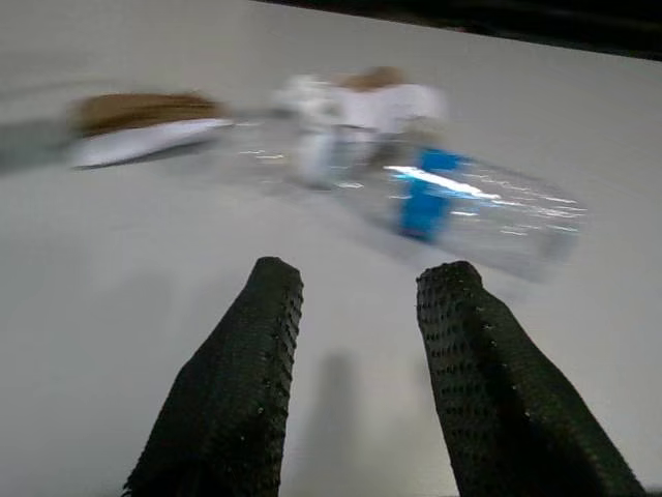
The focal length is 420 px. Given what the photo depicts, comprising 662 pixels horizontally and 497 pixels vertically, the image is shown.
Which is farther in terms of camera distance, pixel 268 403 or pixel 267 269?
pixel 267 269

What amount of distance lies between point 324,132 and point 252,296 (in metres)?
0.24

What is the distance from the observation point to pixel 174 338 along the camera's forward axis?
0.561 ft

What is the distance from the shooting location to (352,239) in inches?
9.26

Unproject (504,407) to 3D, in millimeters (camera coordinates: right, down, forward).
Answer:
(25, 24, 61)

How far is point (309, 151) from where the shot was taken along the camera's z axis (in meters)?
0.25

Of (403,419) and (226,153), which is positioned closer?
(403,419)

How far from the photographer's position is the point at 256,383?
2.41 inches

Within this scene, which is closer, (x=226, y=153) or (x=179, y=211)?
(x=179, y=211)

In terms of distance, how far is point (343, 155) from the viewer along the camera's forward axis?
0.859 ft

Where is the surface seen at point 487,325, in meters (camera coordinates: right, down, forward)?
(0.026, 0.014, 0.071)

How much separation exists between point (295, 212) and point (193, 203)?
0.191 ft

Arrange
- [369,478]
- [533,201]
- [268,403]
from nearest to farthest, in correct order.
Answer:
[268,403]
[369,478]
[533,201]

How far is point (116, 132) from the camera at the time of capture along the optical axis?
26.4 cm

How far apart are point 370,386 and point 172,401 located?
0.12 m

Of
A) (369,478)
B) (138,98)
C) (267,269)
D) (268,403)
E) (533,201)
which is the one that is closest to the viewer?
(268,403)

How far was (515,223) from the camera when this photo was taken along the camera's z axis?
0.21 meters

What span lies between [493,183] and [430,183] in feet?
0.11

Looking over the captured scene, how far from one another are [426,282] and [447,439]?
0.03m

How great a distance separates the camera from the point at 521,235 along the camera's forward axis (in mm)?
215

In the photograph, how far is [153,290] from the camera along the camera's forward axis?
0.618 feet

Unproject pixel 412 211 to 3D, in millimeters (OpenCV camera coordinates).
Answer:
(44, -18, 226)

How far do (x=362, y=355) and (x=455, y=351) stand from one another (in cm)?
10.5
